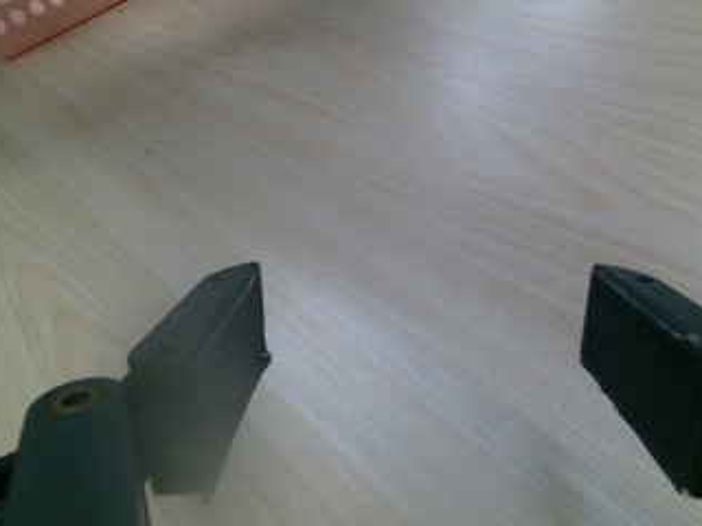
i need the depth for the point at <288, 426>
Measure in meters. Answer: 0.153 m
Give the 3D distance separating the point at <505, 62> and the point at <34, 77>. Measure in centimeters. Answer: 31.9 cm
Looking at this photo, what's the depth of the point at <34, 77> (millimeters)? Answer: 345 mm
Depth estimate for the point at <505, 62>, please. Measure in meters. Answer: 0.247 m
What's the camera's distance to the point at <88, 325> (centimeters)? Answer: 19.5 cm
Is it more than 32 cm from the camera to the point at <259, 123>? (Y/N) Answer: N
